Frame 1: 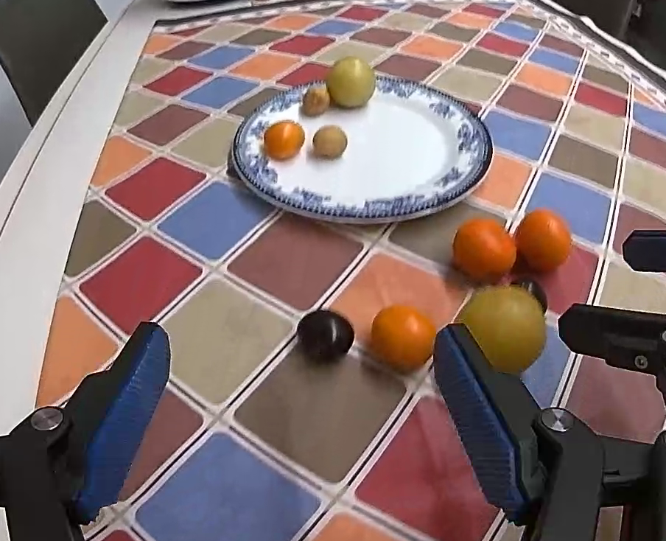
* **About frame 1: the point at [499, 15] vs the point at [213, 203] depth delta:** 0.29 metres.
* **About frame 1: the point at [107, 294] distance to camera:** 0.28 metres.
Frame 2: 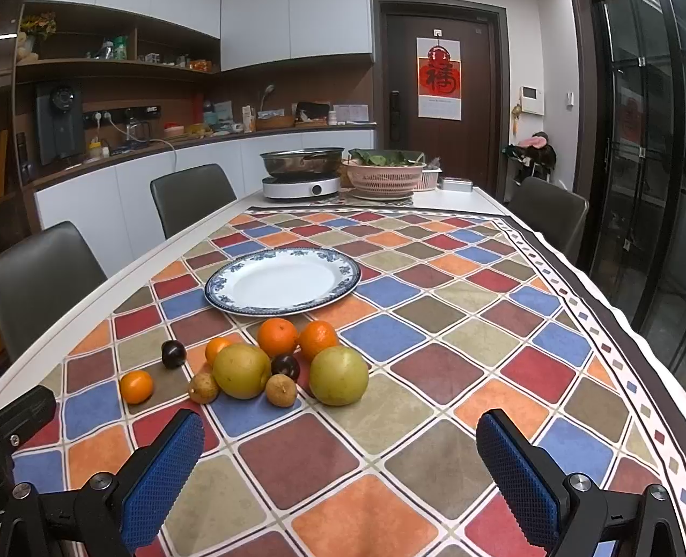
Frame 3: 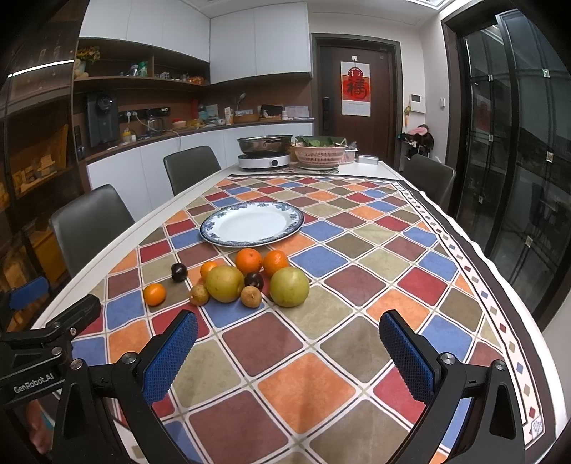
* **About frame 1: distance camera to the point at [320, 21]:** 0.60 metres.
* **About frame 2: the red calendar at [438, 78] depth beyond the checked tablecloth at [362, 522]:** 1.92 metres.
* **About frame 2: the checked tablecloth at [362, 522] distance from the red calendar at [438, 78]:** 2.64 metres.
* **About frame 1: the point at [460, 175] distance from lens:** 0.33 metres.
